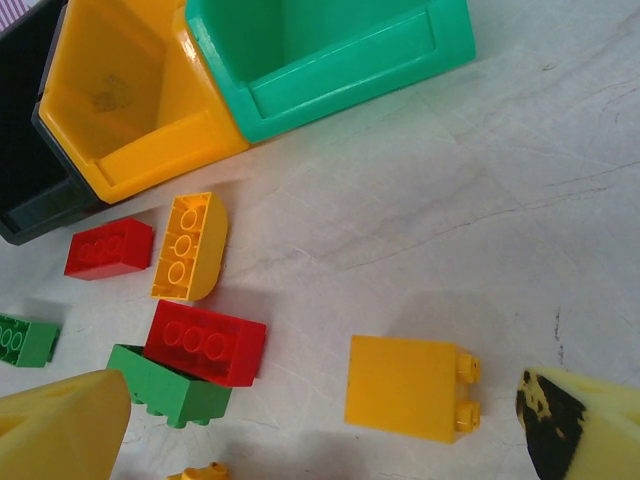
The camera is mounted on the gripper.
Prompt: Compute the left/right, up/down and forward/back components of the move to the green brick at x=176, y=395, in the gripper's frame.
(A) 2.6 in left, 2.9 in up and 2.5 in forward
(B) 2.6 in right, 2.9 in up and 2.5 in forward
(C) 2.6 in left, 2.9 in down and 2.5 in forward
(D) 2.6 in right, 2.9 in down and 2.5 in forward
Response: (C)

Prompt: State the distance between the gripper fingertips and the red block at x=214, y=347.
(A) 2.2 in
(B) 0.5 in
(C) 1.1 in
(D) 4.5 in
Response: (D)

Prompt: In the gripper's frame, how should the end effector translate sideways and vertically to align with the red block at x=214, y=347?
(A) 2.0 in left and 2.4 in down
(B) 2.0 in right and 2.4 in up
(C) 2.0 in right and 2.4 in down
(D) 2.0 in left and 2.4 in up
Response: (A)

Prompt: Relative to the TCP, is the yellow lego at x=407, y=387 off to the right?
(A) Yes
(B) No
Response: (A)

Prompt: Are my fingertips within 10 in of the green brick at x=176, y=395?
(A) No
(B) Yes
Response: (B)

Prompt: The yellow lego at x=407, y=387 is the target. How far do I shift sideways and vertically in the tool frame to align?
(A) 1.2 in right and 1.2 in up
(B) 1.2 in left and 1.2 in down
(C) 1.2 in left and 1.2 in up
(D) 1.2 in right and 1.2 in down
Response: (D)

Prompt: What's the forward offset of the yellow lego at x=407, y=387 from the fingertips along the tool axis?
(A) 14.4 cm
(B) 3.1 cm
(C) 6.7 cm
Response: (B)

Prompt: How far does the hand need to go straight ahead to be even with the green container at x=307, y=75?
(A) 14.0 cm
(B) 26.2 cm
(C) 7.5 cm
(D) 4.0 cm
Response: (A)

